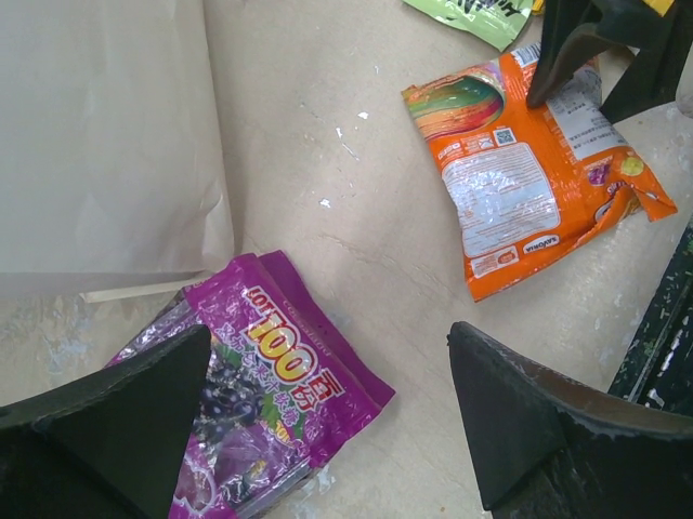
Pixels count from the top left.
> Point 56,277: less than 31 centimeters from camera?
yep
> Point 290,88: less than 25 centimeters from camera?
nope
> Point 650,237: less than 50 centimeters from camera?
yep
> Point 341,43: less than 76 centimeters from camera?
yep
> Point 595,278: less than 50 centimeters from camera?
yep
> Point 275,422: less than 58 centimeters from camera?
yep
